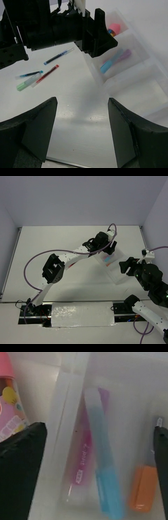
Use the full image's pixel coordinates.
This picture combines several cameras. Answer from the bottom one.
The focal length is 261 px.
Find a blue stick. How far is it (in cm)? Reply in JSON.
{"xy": [103, 466], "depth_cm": 25.8}
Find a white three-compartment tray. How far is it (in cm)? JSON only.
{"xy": [70, 360], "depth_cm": 21.2}
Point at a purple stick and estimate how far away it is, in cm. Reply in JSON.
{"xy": [80, 463], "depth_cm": 25.4}
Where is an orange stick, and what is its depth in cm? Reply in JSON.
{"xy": [145, 487], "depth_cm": 25.7}
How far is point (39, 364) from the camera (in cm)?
28.1
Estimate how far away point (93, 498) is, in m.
0.251
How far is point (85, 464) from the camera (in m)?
0.254
